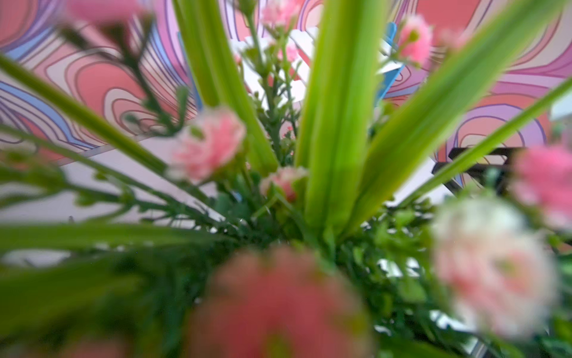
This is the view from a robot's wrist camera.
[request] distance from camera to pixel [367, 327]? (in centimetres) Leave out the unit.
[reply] 6.1
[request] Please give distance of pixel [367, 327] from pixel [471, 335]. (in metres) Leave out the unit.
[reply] 0.026
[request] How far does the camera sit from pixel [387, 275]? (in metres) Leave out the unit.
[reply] 0.055
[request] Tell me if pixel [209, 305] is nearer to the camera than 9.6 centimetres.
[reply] yes
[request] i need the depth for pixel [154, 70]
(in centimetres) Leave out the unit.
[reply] 41.2
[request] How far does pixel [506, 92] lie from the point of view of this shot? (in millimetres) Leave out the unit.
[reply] 486
